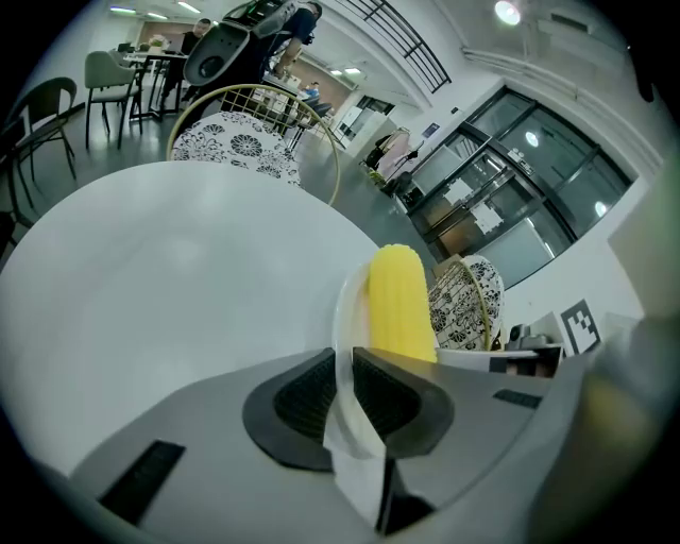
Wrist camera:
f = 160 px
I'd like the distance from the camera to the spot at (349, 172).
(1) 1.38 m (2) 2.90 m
2

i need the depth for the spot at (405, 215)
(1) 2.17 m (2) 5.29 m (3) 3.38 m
3

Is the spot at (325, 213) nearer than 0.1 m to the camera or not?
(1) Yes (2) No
2

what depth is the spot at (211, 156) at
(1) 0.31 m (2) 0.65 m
1

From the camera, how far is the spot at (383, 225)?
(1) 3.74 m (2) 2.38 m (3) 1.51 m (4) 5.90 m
2

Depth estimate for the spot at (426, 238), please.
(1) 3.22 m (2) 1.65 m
1

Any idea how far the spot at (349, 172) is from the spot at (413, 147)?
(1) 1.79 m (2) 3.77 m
1

